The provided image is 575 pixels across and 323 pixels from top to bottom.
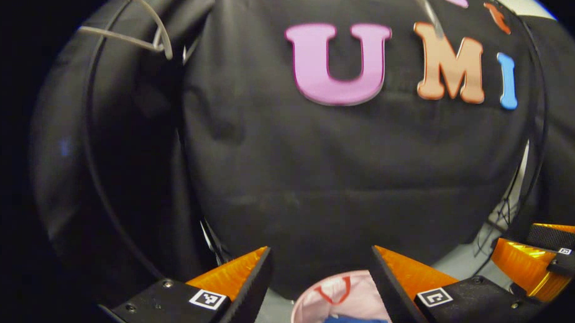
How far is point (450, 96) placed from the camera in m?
0.452

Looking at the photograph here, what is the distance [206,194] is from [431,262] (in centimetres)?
97.1

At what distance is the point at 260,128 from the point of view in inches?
22.94

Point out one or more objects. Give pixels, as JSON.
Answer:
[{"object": "bare pale hanger", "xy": [133, 30]}, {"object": "pink laundry hamper", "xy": [320, 302]}]

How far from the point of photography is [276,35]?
47.8cm

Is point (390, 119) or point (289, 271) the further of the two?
point (289, 271)

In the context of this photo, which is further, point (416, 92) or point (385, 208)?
point (385, 208)

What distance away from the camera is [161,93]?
42.3cm

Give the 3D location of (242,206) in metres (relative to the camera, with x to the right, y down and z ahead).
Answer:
(-0.151, 0.164, 0.620)

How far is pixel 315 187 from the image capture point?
0.607m

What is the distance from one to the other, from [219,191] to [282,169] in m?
0.220

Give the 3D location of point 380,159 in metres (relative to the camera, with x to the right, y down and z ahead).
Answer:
(0.286, -0.008, 0.563)

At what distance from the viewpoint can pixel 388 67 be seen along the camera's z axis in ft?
1.555

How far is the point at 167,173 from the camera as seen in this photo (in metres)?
0.501

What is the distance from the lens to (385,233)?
614 millimetres

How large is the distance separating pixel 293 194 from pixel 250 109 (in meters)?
0.324

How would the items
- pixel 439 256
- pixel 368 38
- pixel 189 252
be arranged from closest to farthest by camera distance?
pixel 368 38
pixel 189 252
pixel 439 256

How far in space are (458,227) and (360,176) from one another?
0.533 meters
